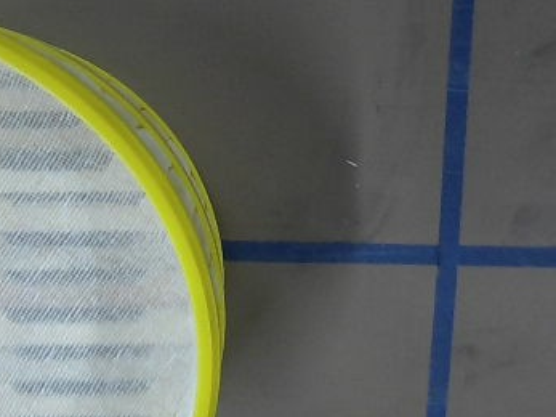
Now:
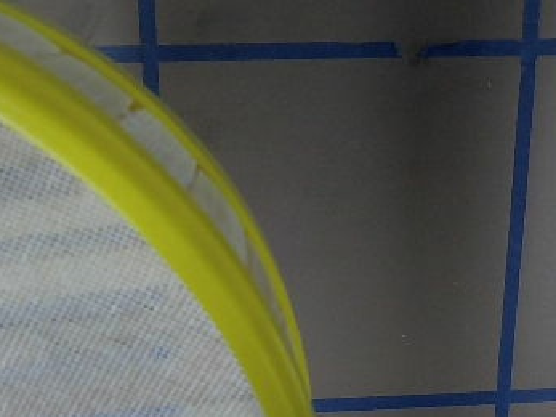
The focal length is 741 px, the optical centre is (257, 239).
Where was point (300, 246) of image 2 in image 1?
out of view
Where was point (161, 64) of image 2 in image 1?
[460, 269]
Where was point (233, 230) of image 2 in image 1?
moved
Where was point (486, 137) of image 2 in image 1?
out of view
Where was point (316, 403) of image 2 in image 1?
out of view
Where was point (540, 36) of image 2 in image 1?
out of view
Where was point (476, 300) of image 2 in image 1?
out of view
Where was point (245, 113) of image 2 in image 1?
out of view
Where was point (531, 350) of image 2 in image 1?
out of view
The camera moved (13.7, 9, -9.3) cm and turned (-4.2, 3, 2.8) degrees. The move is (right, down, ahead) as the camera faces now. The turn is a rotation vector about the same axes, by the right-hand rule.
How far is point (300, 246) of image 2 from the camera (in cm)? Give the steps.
In image 1: out of view, so can't triangulate
Estimated depth ~ 48.5 cm
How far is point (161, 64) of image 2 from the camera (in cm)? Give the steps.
In image 1: (460, 269)
Lens distortion: small
Corrected for the turn = (460, 269) rotated by (4.2, -3, -2.8) degrees = (419, 206)
Parallax in x = 419 - 161 = 258 px
Pixels from centre = 419 - 257 = 162 px
Depth = (focal length * move right - pixels from centre * move ahead) / parallax = (741 * 13.7 - 162 * (-9.3)) / 258 = (10151.7 - (-1506.6)) / 258 = 11658.3 / 258 = 45.2 cm
